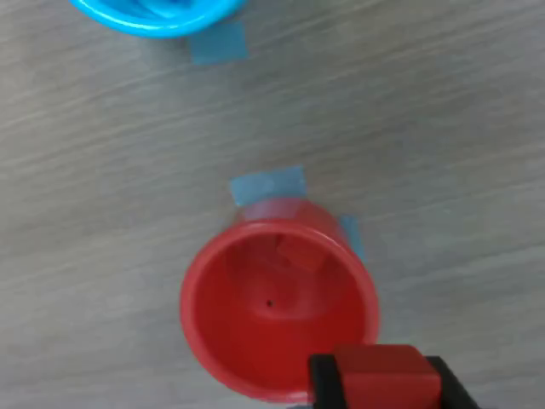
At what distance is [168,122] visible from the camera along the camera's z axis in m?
0.301

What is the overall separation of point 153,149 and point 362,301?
0.148 metres

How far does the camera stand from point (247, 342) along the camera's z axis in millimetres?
296

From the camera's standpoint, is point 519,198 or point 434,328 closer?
point 519,198

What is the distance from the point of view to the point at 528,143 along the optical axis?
287 millimetres

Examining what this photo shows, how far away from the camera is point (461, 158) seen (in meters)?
0.292

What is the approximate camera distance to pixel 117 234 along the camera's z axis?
0.324m

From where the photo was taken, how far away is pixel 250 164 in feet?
0.996

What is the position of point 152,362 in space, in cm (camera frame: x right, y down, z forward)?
(-7.9, 10.4, 34.8)

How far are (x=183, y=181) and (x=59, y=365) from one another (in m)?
0.159

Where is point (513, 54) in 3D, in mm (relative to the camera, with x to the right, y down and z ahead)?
(126, -79, 275)

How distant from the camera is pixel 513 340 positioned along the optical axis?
0.321 metres

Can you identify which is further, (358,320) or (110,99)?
(110,99)

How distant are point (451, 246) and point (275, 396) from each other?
13.4cm

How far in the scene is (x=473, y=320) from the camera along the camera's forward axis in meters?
0.319

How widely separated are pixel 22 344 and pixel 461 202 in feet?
0.971

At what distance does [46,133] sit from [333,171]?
0.558ft

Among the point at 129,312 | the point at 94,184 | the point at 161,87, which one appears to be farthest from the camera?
the point at 129,312

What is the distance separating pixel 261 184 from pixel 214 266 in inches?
2.25

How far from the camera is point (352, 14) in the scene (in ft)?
0.905

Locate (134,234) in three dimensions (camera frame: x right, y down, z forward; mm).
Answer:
(-85, 18, 323)

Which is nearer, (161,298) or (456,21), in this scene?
(456,21)

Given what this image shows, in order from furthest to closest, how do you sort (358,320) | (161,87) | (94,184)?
(94,184)
(161,87)
(358,320)
